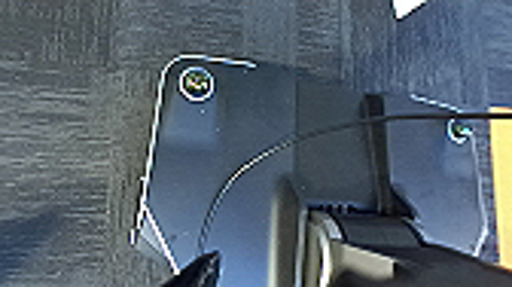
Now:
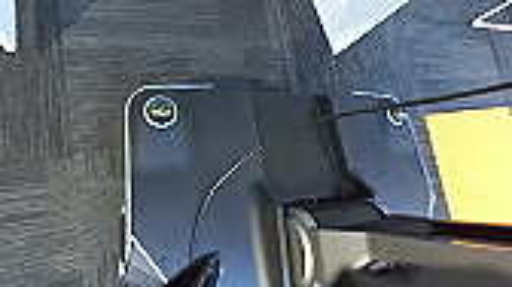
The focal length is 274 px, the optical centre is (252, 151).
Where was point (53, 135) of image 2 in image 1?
[101, 49]
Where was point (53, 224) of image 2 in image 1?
[89, 130]
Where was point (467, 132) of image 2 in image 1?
out of view
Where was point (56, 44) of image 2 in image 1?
out of view
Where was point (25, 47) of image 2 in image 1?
out of view
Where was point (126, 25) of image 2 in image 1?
out of view
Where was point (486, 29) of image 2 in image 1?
out of view
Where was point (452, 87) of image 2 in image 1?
out of view
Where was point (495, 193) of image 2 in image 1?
out of view
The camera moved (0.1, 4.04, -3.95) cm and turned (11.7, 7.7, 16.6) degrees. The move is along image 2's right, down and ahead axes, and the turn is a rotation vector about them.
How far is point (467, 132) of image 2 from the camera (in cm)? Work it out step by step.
Match in image 1: out of view, so can't triangulate
Depth ≈ 112.4 cm
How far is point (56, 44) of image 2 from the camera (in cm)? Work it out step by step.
Match in image 1: out of view, so can't triangulate
Depth ≈ 72.4 cm
